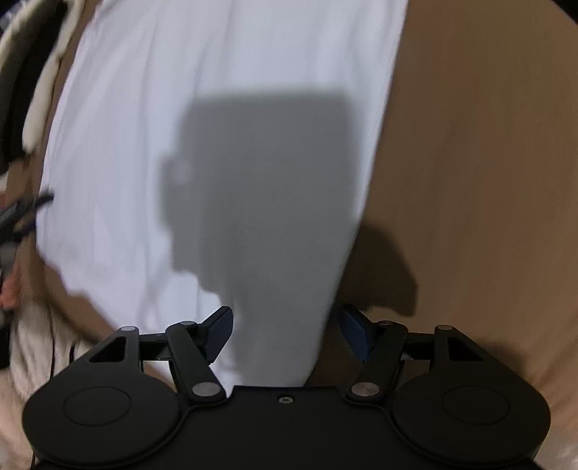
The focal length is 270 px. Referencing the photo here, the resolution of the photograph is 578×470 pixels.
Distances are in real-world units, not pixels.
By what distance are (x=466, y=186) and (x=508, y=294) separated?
62 millimetres

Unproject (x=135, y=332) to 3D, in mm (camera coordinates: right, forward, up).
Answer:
(-53, 84, -28)

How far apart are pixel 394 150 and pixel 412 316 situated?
8.6 cm

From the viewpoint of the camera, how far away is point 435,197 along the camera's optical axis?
0.115m

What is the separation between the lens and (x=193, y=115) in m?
0.163

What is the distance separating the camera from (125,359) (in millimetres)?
65

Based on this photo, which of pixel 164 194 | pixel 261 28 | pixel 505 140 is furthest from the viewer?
pixel 164 194

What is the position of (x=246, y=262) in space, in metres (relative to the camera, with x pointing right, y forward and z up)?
(-0.022, 0.160, -0.005)

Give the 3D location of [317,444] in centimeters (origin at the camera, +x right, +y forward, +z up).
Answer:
(0.6, 4.2, -3.6)

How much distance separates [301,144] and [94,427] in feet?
0.474

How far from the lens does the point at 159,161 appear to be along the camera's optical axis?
180 mm

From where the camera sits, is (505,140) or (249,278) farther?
(249,278)

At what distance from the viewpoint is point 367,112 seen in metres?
0.120

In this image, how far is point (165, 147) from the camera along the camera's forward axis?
0.578 feet

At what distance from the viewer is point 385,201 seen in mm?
126

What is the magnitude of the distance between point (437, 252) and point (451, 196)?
0.093 feet

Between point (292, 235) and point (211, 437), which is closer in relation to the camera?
point (211, 437)

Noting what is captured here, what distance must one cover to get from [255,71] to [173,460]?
0.181m

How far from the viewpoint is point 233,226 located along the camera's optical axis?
0.524ft

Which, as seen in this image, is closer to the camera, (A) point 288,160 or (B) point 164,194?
(A) point 288,160

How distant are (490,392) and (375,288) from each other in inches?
3.60

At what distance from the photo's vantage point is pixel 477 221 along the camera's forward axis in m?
0.108

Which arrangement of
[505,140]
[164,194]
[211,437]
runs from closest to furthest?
[211,437] → [505,140] → [164,194]
